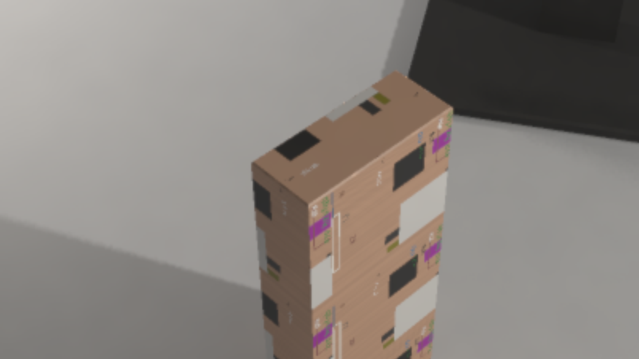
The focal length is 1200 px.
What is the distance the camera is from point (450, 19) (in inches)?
33.84

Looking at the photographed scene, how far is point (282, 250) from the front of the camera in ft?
1.725

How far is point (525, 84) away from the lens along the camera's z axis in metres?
0.810

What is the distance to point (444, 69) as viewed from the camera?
822 mm

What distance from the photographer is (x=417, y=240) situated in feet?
1.875

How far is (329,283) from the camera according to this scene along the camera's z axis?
20.98 inches

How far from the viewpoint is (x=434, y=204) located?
22.20 inches

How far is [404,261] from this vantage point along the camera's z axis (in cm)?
57.4
